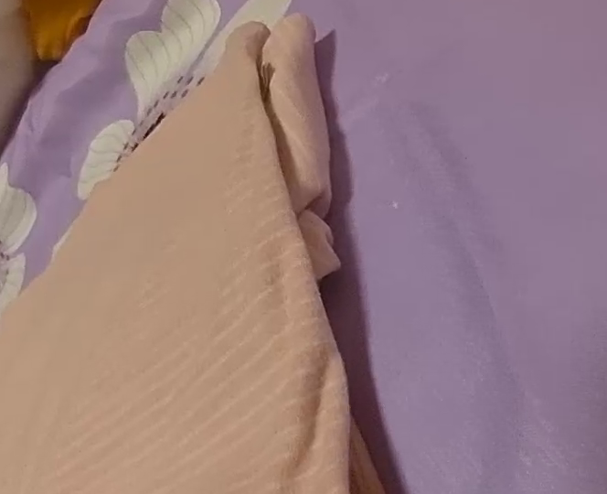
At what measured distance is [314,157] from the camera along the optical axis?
0.582ft

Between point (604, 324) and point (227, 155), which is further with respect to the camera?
point (227, 155)

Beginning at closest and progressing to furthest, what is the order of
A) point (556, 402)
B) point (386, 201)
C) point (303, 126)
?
1. point (556, 402)
2. point (386, 201)
3. point (303, 126)

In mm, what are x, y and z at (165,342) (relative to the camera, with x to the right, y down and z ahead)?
(-45, 30, 177)

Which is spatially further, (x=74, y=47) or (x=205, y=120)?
(x=74, y=47)

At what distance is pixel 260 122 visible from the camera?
0.632 ft

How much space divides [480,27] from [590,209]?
0.084m

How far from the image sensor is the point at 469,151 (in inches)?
5.70

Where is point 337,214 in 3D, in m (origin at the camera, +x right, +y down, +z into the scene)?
(0.010, -0.010, 0.170)

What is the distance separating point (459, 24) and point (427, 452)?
139mm

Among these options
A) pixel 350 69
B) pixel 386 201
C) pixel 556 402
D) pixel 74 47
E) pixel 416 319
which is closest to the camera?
pixel 556 402

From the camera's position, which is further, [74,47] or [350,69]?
[74,47]

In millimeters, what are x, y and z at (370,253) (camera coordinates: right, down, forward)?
(18, 2, 151)

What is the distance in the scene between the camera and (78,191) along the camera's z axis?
407 mm

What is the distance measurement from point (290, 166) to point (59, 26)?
1.150ft

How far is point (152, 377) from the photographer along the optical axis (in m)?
0.174

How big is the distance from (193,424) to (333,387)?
1.92 inches

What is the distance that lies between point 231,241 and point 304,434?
73 millimetres

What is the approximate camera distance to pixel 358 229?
160 millimetres

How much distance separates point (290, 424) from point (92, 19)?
1.305 feet

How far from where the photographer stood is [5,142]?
0.490 metres

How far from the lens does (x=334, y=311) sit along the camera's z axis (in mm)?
150

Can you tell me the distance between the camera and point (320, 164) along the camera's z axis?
176 mm
